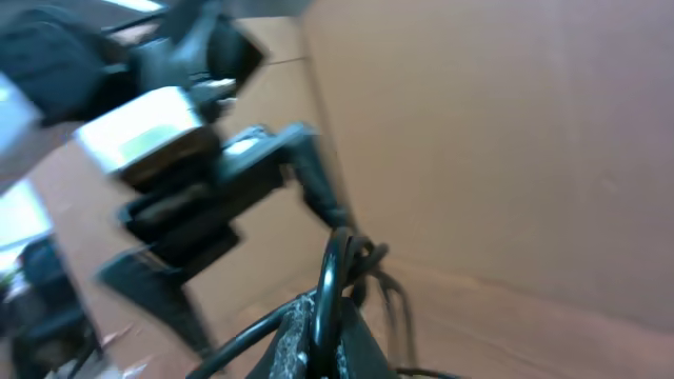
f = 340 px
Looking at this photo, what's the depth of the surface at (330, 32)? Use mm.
Approximately 947 millimeters.

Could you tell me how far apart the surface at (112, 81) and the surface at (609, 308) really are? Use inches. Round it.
That's roughly 29 inches.

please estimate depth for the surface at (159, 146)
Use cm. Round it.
14 centimeters or so.

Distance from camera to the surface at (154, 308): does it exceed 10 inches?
nope

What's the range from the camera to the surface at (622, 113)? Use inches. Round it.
Looks like 18 inches.

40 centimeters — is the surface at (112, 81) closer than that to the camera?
yep

